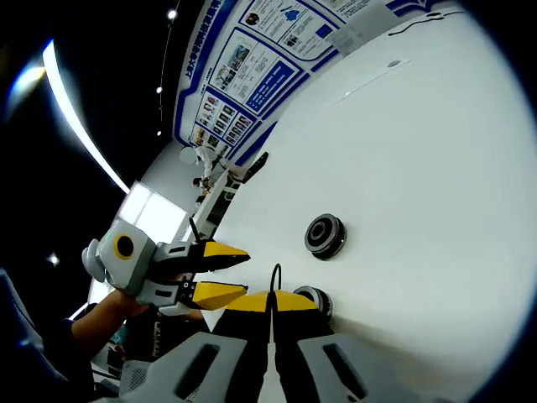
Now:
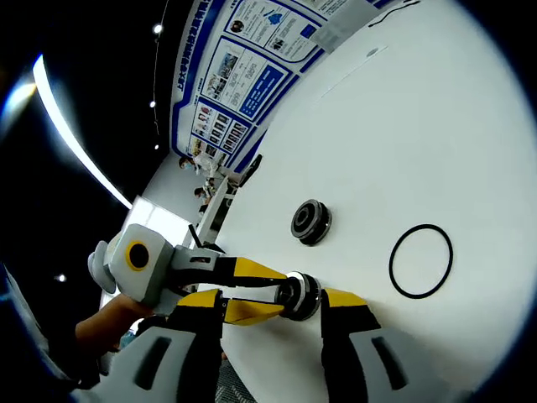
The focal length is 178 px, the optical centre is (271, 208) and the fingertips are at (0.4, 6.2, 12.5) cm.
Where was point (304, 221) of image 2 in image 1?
[321, 236]
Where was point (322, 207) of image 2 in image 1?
[339, 223]
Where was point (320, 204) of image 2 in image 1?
[337, 220]
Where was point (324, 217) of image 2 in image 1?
[340, 233]
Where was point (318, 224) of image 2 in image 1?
[334, 240]
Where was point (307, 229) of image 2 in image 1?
[323, 245]
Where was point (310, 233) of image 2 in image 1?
[325, 249]
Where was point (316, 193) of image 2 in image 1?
[330, 205]
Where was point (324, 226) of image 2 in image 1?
[339, 242]
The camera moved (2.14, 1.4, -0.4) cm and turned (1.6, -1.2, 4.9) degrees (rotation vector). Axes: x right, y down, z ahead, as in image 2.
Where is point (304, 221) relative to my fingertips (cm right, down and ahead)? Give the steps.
Same point in image 1: (321, 236)
Lens distortion: small
Corrected for the turn = (321, 236) rotated by (-1.6, 1.2, -4.9) degrees = (328, 237)
Parallax in x = 328 − 304 = 24 px
Pixels from centre = 328 − 271 = 57 px
Depth = (focal length × move right − pixels from centre × move ahead) ÷ parallax = (178 × 2.14 − 57 × (-0.4)) ÷ 24 = (380.92 − (-22.8)) ÷ 24 = 403.72 ÷ 24 = 16.8 cm
Right of the camera = (x − centre x) × depth ÷ focal length = (304 − 271) × 16.8 ÷ 178 = 3.1 cm
Down from the camera = (y − centre y) × depth ÷ focal length = (221 − 208) × 16.8 ÷ 178 = 1.2 cm
Offset = (right, down, depth) − fingertips = (3.1, 1.2, 16.8) − (0.4, 6.2, 12.5) = (2.7, -5.0, 4.3) cm
Would closing now pinch that exact spot? no
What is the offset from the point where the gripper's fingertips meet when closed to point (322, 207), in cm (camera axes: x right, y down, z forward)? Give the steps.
Same point in image 1: (339, 223)
Lens distortion: too large to triangulate
Depth ≈ 16.2 cm
Right of the camera ≈ 4.8 cm
Down from the camera ≈ 0.0 cm
Offset = (right, down, depth) − fingertips = (4.8, 0.0, 16.2) − (0.4, 6.2, 12.5) = (4.4, -6.2, 3.7) cm
Would closing now pinch that exact spot? no
